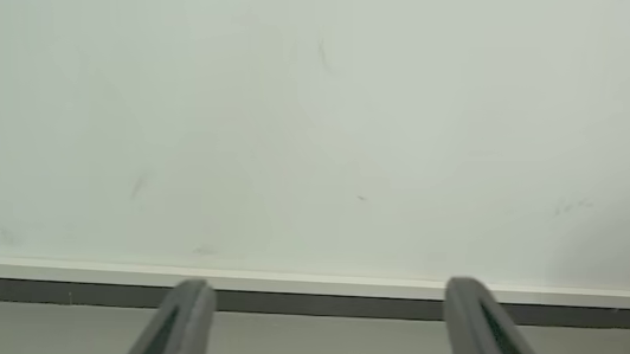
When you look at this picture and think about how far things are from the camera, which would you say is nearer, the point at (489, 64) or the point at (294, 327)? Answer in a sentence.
That's the point at (489, 64).
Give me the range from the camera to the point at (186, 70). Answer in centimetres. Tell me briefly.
66.1 centimeters.
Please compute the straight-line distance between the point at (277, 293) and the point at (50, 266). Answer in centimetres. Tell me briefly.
30.6 centimeters or so.
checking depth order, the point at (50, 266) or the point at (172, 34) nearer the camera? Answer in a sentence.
Pretty sure it's the point at (172, 34).
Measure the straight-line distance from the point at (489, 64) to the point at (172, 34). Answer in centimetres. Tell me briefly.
Around 35.9 centimeters, point to point.
